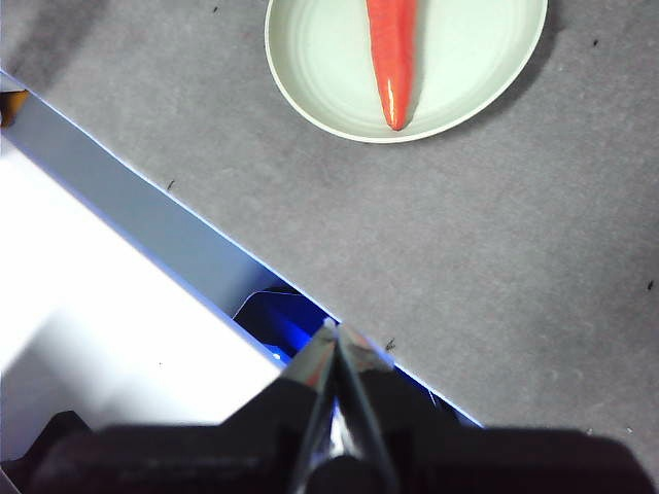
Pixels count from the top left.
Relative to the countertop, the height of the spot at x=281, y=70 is 17 mm.
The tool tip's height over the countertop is 187 mm.
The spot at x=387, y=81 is 23 mm above the countertop.
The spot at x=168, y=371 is 0 mm above the countertop.
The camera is 319 mm above the countertop.
